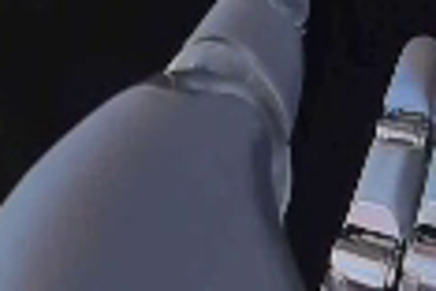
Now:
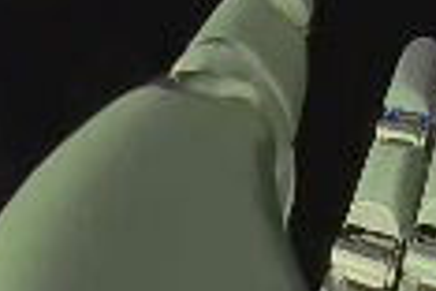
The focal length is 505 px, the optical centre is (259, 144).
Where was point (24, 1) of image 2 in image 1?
[42, 18]
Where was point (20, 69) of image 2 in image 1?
[41, 85]
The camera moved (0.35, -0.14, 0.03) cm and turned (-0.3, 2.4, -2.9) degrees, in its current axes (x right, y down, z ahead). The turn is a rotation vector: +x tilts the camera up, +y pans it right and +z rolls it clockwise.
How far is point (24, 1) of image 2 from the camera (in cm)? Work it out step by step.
Match in image 1: (42, 18)
Lens distortion: too large to triangulate
Depth by eye ≈ 76.7 cm
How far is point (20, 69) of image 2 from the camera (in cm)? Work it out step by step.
Match in image 1: (41, 85)
Lens distortion: too large to triangulate
Depth by eye ≈ 73.7 cm
